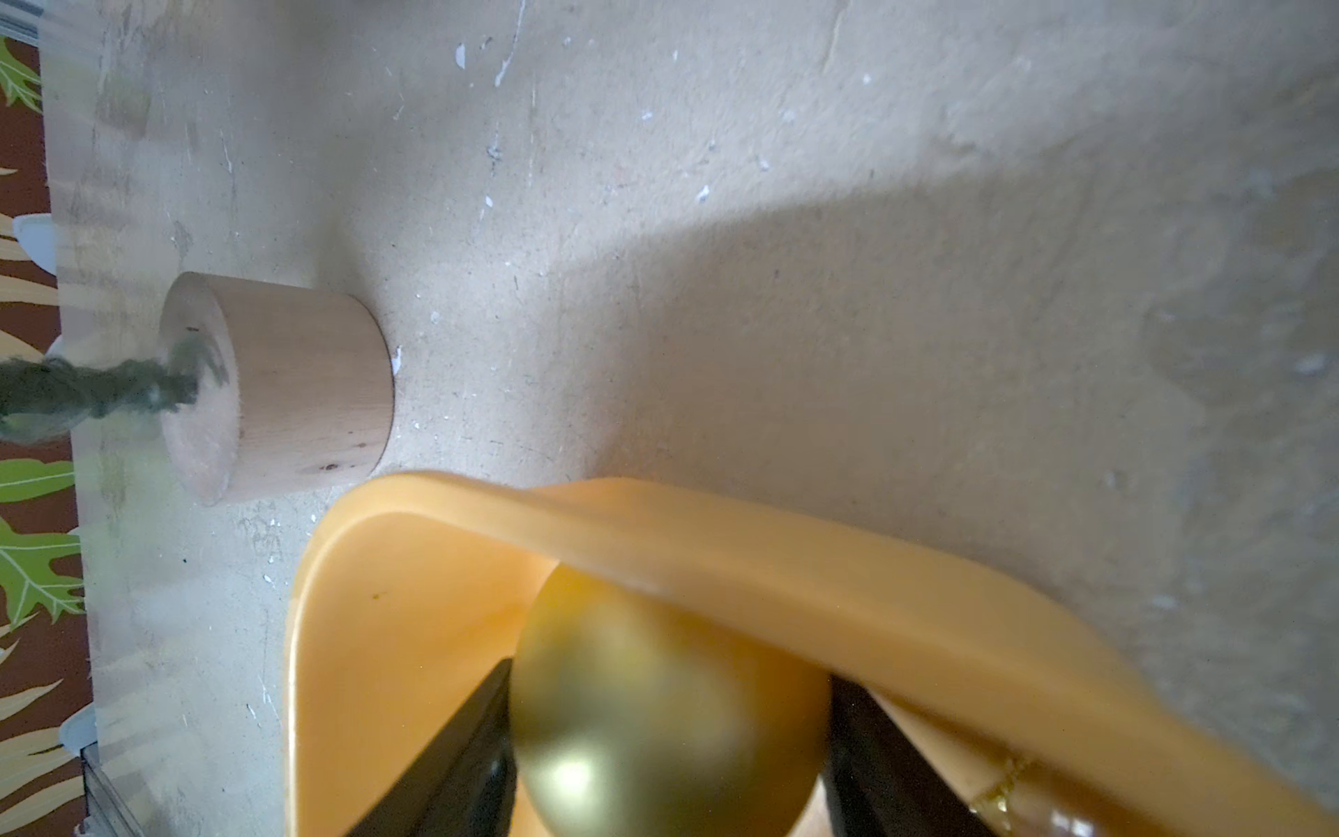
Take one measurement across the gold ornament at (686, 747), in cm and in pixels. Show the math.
Physical span: about 5.0 cm
Endpoints: (510, 682), (810, 794)
Span in the image = sqrt((810 - 510)^2 + (794 - 682)^2) = 320 px
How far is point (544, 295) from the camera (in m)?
0.14
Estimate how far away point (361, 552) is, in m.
0.09
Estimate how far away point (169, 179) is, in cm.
29.6
